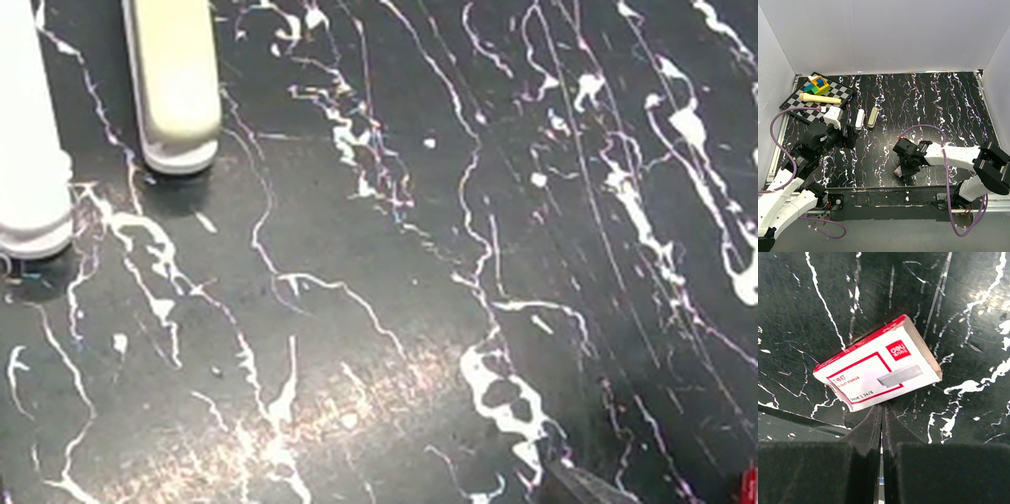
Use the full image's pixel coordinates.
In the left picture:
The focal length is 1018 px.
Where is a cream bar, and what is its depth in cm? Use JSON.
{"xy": [166, 52], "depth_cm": 36.9}
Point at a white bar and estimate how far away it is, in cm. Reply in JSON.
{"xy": [9, 99], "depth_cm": 35.1}
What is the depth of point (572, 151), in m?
0.435
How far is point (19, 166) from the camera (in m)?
0.350
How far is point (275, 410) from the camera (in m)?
0.382
